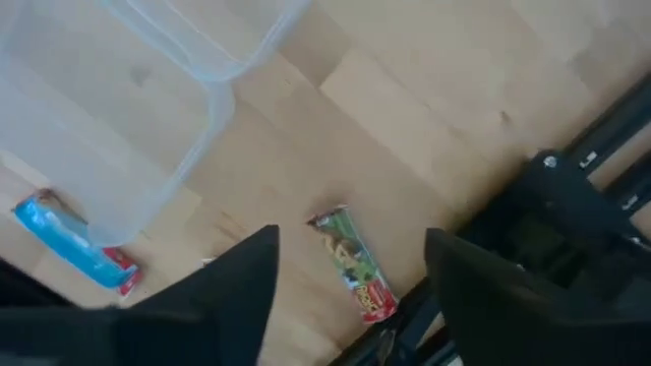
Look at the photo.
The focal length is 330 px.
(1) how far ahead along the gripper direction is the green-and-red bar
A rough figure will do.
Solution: 161 millimeters.
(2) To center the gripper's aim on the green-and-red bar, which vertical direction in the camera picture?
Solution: It has to go down to point at the green-and-red bar.
